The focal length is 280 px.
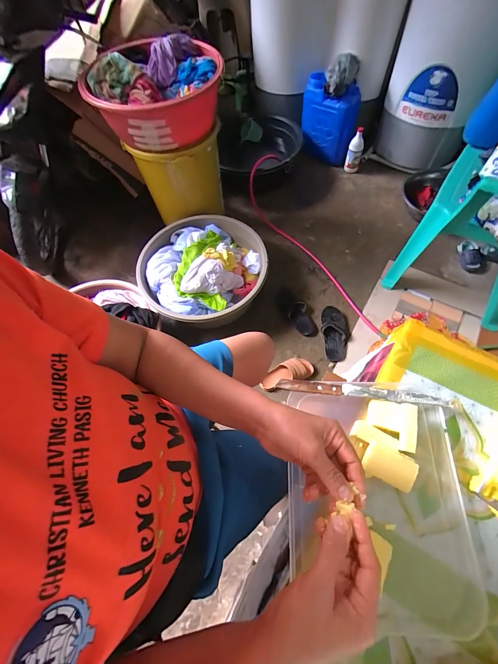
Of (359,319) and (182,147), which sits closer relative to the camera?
(182,147)

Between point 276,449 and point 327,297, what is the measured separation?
122.3 centimetres

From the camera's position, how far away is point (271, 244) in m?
1.66

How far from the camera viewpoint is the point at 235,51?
81.75 inches

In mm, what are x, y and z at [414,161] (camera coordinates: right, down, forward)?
(1056, -1086, 1792)

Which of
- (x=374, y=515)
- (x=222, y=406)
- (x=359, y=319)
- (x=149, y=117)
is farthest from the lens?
(x=359, y=319)

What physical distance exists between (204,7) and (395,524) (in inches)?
112.59

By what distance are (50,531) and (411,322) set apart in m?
0.57

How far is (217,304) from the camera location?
1.33m

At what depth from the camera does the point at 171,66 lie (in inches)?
47.33

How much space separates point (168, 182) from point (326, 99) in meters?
1.06

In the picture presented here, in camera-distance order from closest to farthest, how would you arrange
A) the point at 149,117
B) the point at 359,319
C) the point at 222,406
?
the point at 222,406 → the point at 149,117 → the point at 359,319

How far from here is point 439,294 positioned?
139.3 cm

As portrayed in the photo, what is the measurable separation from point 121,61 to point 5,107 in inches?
20.55

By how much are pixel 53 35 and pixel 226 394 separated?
1.63 metres

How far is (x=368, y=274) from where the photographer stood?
162.4cm

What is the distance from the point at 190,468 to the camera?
36.7 cm

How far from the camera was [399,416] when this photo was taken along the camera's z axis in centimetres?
43.9

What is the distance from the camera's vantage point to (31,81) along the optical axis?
1124mm

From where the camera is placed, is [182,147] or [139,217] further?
[139,217]

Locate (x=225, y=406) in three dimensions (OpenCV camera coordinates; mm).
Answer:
(-30, 93, 352)

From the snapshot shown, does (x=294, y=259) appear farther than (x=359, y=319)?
Yes

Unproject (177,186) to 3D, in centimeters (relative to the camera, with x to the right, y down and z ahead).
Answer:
(-33.9, -68.7, 133.0)
